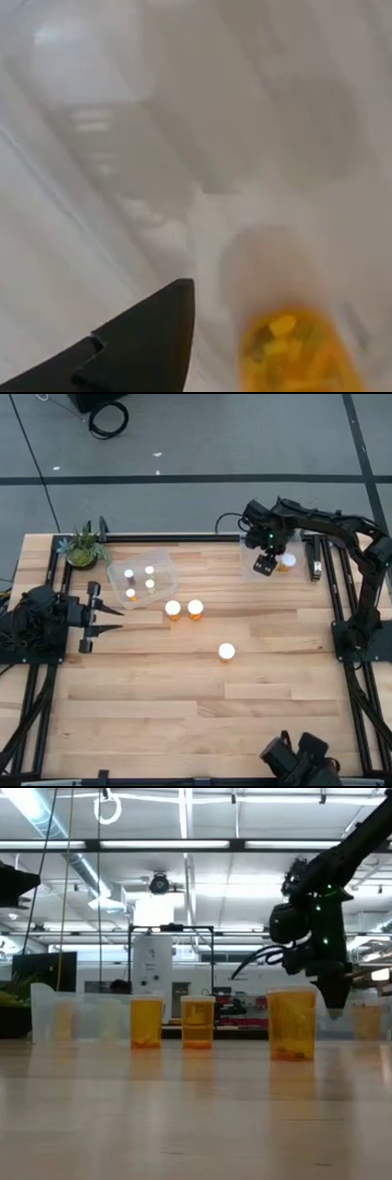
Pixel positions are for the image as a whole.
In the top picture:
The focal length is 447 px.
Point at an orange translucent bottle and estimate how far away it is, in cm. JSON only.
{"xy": [296, 362], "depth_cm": 13.9}
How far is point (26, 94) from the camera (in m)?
0.12
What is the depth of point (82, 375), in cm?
6.0
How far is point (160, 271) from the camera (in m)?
0.15
